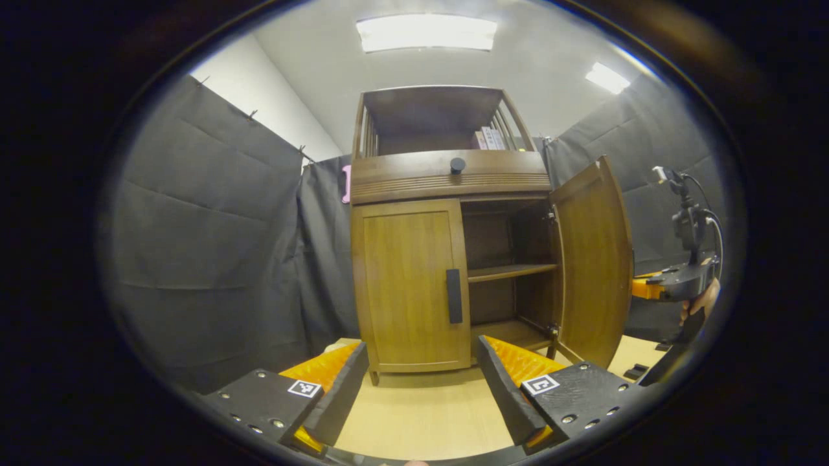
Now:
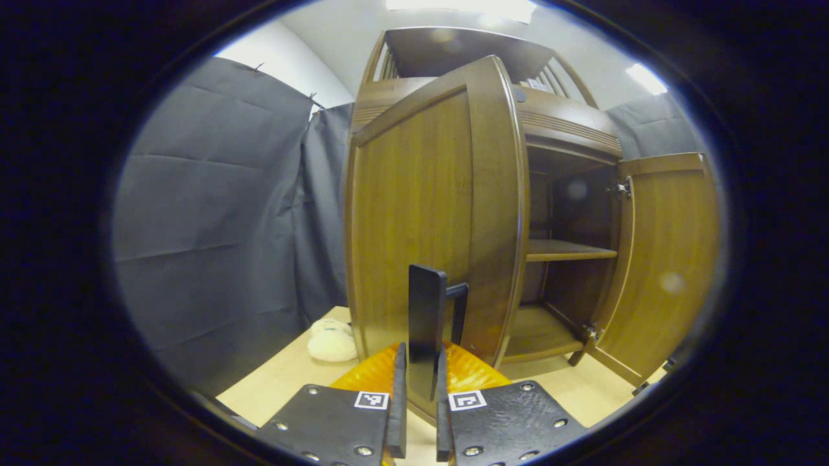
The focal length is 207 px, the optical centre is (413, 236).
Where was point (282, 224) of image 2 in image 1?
[287, 271]
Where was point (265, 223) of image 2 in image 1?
[273, 269]
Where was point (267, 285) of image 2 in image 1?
[278, 322]
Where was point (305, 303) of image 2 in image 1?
[312, 338]
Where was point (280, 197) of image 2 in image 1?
[284, 247]
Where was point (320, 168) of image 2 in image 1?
[316, 220]
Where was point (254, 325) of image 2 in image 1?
[267, 357]
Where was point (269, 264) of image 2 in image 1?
[278, 304]
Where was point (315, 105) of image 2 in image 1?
[305, 158]
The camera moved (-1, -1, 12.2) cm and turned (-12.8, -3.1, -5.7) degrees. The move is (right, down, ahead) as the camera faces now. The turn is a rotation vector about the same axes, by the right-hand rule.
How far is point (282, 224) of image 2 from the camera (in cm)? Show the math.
In image 1: (287, 271)
Lens distortion: too large to triangulate
Estimated depth ≈ 60.4 cm
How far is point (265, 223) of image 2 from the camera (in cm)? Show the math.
In image 1: (273, 269)
Lens distortion: too large to triangulate
Estimated depth ≈ 53.4 cm
